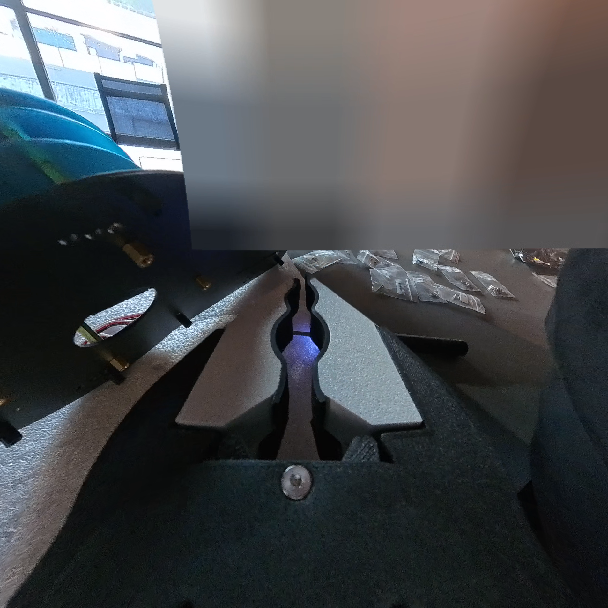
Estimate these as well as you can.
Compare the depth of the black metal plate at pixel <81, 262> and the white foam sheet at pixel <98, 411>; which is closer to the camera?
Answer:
The black metal plate.
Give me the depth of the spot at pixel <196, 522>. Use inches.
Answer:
About 1.8 in.
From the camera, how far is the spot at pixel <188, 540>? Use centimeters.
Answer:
About 4.3 cm.
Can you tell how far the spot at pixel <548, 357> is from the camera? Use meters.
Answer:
About 0.298 m.
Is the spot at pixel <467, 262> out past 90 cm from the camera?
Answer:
Nope.
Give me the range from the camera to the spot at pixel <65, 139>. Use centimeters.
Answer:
About 10.5 cm.
